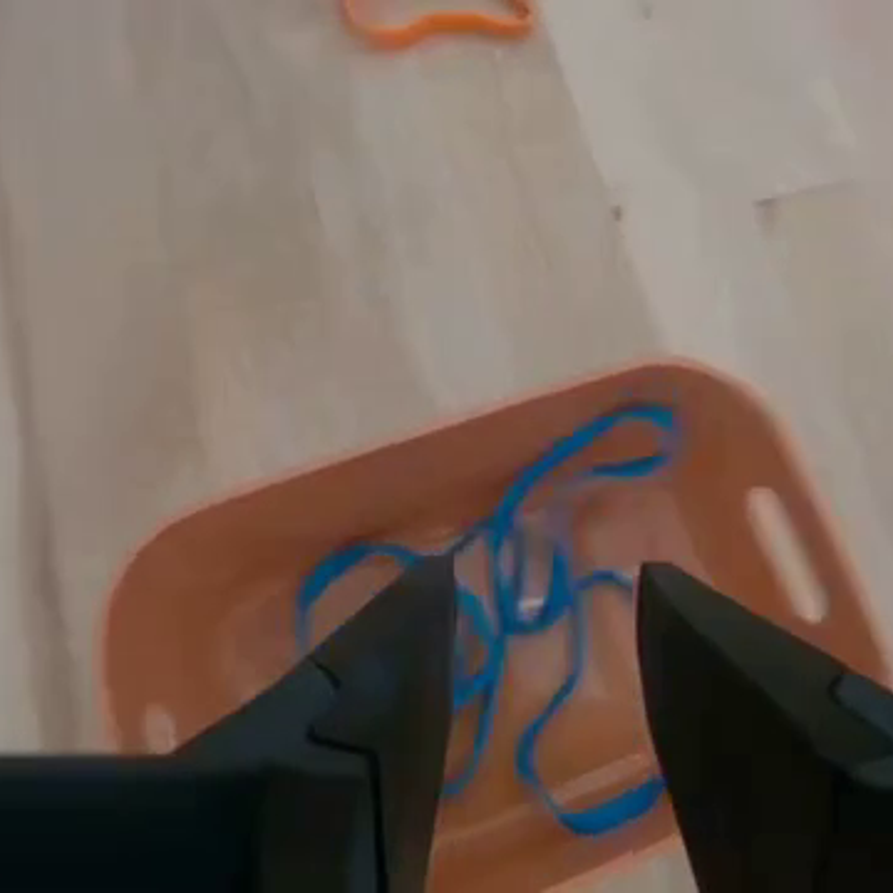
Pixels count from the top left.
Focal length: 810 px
**Question:** Do I correct left or right to get aligned with the small orange plastic basket at (202, 643)?
**Answer:** left

**Question:** What's the approach distance from the fingertips to the small orange plastic basket at (202, 643) in cm? Roughly is fine. Leave out the unit.
**Answer:** 8

